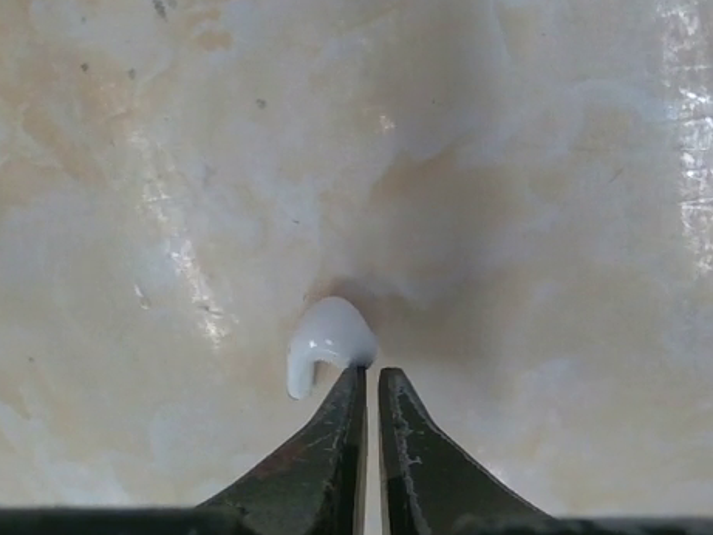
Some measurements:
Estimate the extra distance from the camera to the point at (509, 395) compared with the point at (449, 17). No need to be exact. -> about 3 cm
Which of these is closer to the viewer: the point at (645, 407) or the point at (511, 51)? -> the point at (511, 51)
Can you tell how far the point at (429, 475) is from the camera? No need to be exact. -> about 9 cm
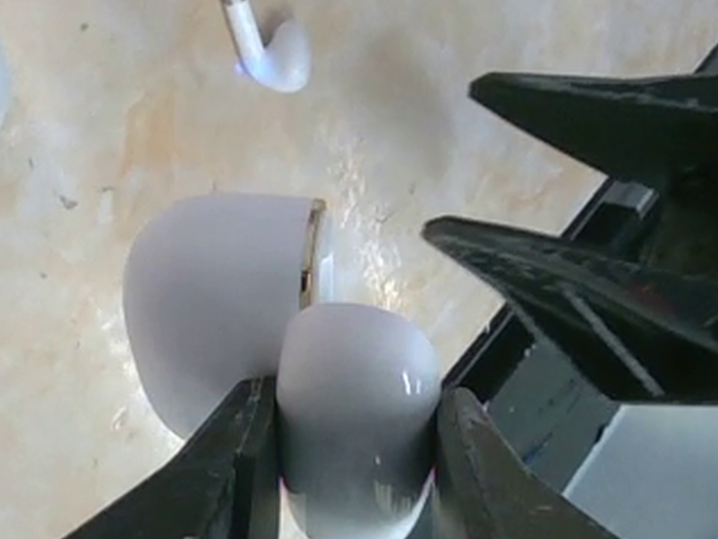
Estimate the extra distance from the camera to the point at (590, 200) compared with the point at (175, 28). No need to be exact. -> about 21 cm
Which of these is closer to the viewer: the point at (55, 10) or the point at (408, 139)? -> the point at (55, 10)
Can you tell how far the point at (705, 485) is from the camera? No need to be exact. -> about 75 cm
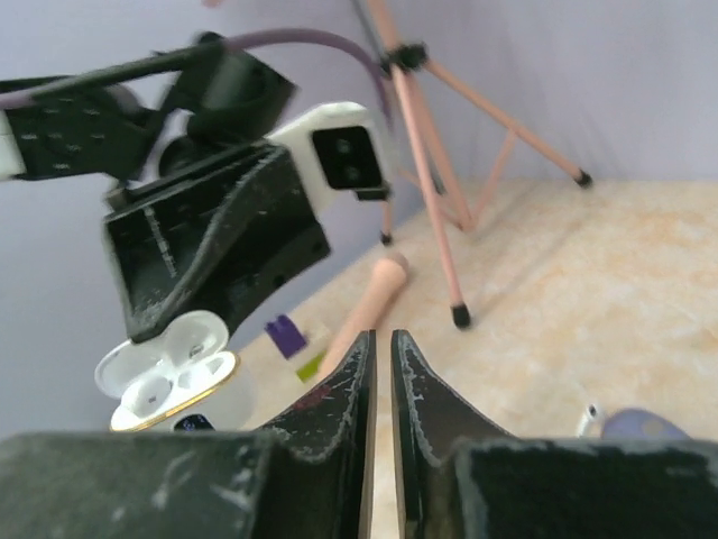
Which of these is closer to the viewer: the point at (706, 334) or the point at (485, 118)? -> the point at (706, 334)
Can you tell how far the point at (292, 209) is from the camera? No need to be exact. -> about 29 cm
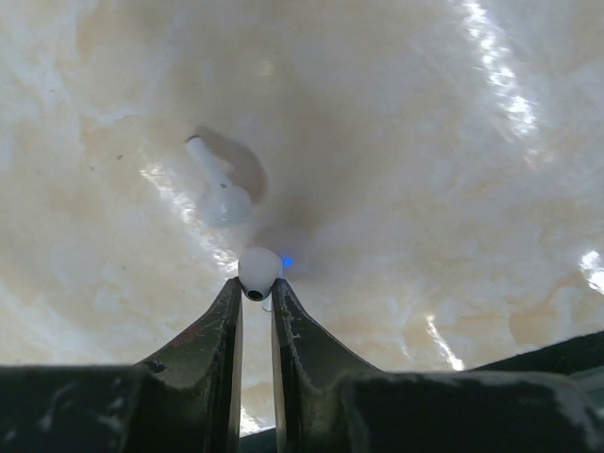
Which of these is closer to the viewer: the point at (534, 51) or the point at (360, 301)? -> the point at (534, 51)
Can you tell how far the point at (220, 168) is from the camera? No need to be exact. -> about 14 cm
